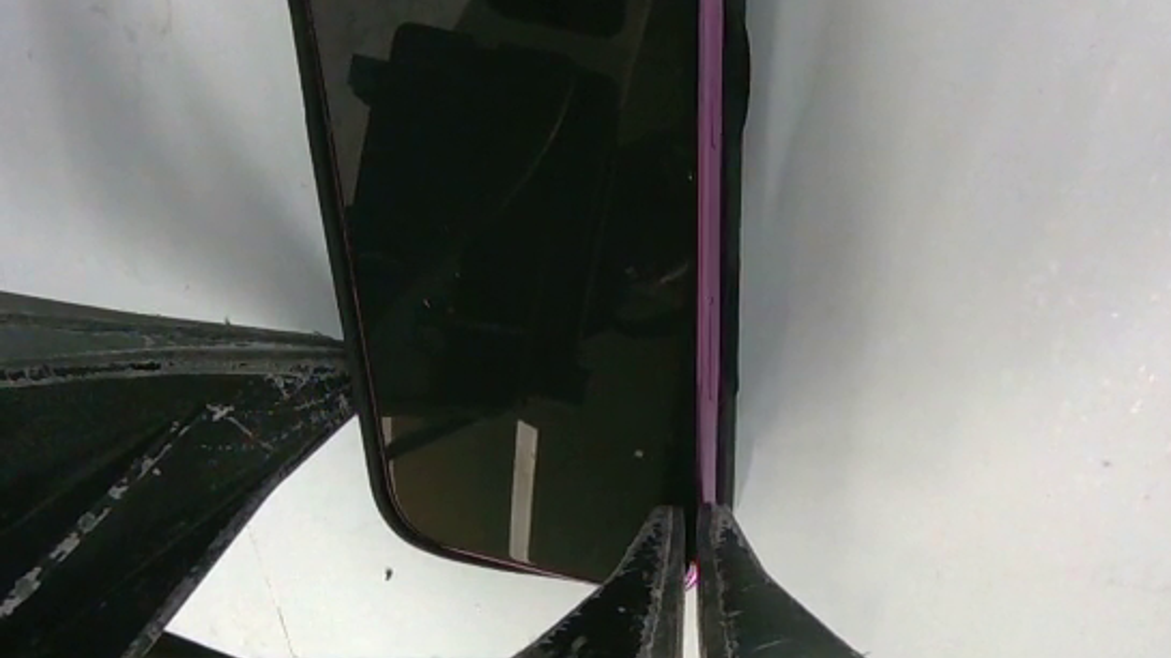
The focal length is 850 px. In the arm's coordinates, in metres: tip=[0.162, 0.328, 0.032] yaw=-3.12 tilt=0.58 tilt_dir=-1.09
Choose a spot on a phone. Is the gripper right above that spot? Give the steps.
Phone: at (503, 61)
Where the gripper would land: (692, 490)
Gap right in the image ≈ -0.029 m
Gap up in the image ≈ 0.074 m
Image right, in the arm's axes = (cos(yaw), sin(yaw)) = (cos(-3.12), sin(-3.12)) = (-1.000, -0.022)
Image up, in the arm's axes = (-sin(yaw), cos(yaw)) = (0.022, -1.000)
Move = gap right × image right + gap up × image up = -0.029 × (-1.000, -0.022) + 0.074 × (0.022, -1.000) = (0.031, -0.073) m
Target = tip + move = (0.162, 0.328) + (0.031, -0.073) = (0.193, 0.255) m
Length of the move = √(0.031² + (-0.073)²) = 0.079 m
Lined up (within 0.02 m)? 0.079 ≥ 0.02, so no
